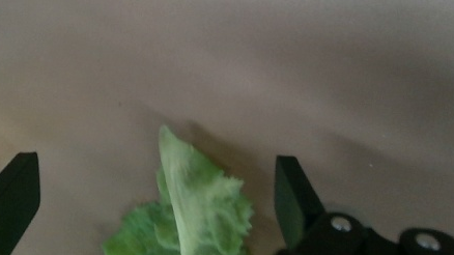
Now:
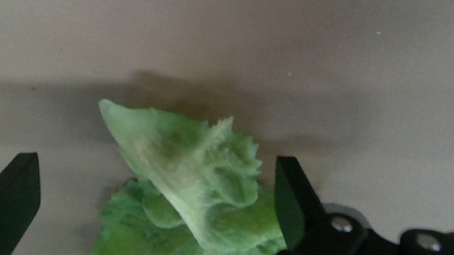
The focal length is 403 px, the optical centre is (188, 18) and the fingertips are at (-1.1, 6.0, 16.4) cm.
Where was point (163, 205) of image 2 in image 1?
[169, 229]
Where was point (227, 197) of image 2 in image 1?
[217, 242]
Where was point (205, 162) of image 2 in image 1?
[211, 204]
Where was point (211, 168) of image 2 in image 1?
[214, 212]
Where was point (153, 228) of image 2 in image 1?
[154, 246]
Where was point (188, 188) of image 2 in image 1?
[192, 217]
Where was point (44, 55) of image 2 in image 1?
[137, 83]
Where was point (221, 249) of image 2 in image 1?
out of view
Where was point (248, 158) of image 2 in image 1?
[243, 217]
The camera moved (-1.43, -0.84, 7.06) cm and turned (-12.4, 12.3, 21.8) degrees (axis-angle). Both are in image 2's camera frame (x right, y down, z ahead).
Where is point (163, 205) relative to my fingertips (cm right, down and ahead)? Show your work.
Match in image 1: (169, 229)
Lens distortion: small
Corrected for the turn = (169, 229) rotated by (12.4, -12.3, -21.8) degrees = (147, 140)
Parallax in y = 140 − 205 = -65 px
Pixels from centre = 140 − 18 = 122 px
Depth = (focal length × move down − pixels from centre × move ahead) ÷ parallax = (403 × (-0.84) − 122 × 7.06) ÷ (-65) = (-338.52 − 861.32) ÷ (-65) = -1199.84 ÷ (-65) = 18.5 cm
Right of the camera = (x − centre x) × depth ÷ focal length = (163 − 188) × 18.5 ÷ 403 = -1.1 cm
Down from the camera = (y − centre y) × depth ÷ focal length = (205 − 18) × 18.5 ÷ 403 = 8.6 cm
Offset = (right, down, depth) − fingertips = (-1.1, 8.6, 18.5) − (-1.1, 6.0, 16.4) = (0.0, 2.6, 2.1) cm
Would the fingertips close on that exact spot? no
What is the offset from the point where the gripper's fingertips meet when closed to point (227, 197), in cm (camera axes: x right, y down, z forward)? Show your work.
Match in image 1: (217, 242)
Lens distortion: small
Corrected for the turn = (217, 242) rotated by (12.4, -12.3, -21.8) degrees = (191, 130)
Parallax in y = 130 − 197 = -67 px
Pixels from centre = 130 − 18 = 112 px
Depth = (focal length × move down − pixels from centre × move ahead) ÷ parallax = (403 × (-0.84) − 112 × 7.06) ÷ (-67) = (-338.52 − 790.72) ÷ (-67) = -1129.24 ÷ (-67) = 16.9 cm
Right of the camera = (x − centre x) × depth ÷ focal length = (227 − 188) × 16.9 ÷ 403 = 1.6 cm
Down from the camera = (y − centre y) × depth ÷ focal length = (197 − 18) × 16.9 ÷ 403 = 7.5 cm
Offset = (right, down, depth) − fingertips = (1.6, 7.5, 16.9) − (-1.1, 6.0, 16.4) = (2.7, 1.5, 0.5) cm
Would the fingertips close on that exact spot? maybe
